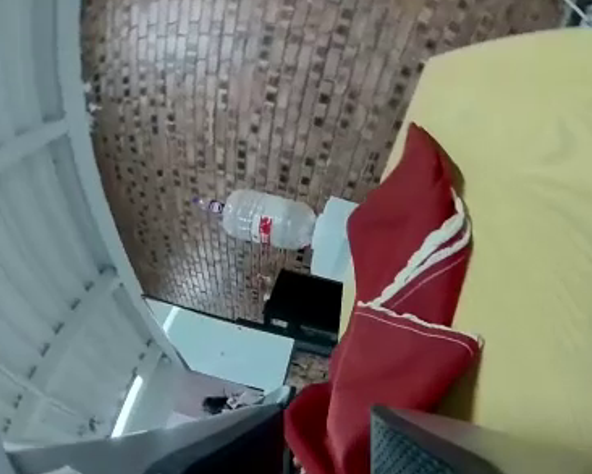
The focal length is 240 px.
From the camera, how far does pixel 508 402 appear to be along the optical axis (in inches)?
2.97

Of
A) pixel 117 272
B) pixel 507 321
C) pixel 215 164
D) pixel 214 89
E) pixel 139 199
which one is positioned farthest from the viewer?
pixel 117 272

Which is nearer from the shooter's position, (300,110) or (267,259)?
(300,110)

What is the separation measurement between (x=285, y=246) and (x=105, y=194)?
152.4 centimetres

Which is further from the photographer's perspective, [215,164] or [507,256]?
[215,164]

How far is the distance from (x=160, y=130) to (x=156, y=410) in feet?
12.41

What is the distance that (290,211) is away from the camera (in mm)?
1167

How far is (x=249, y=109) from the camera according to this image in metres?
1.18

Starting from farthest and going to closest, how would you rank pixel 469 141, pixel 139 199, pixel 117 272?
1. pixel 117 272
2. pixel 139 199
3. pixel 469 141

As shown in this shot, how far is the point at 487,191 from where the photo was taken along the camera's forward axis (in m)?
0.16

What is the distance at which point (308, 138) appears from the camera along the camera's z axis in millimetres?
1205

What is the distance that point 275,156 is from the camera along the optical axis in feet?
4.24

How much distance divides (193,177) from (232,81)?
0.60 m

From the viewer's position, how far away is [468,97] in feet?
0.74

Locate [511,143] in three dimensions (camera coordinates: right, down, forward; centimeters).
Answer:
(15.2, -7.7, 13.9)

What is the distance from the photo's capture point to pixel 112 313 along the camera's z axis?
2.46m

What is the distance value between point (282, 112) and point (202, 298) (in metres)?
1.75

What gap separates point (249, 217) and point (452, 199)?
1.02 m

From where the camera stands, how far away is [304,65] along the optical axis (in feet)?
3.34

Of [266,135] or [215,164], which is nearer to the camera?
[266,135]

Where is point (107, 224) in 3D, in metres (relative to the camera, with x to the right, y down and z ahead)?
(-1.586, -0.171, 1.874)

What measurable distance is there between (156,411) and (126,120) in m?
3.79

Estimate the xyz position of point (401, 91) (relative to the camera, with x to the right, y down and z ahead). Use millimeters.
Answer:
(439, -658, 979)
